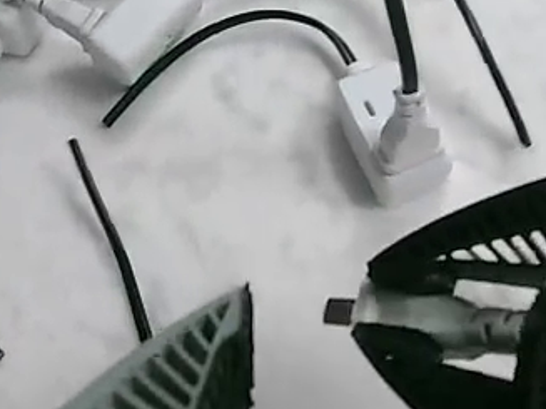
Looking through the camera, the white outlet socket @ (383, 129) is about 253 mm away.
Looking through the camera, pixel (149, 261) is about 279 mm away.
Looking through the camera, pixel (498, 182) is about 276 mm away.
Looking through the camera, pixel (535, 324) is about 115 mm away.
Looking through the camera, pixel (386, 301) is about 152 mm away.
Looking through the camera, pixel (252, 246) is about 277 mm away.
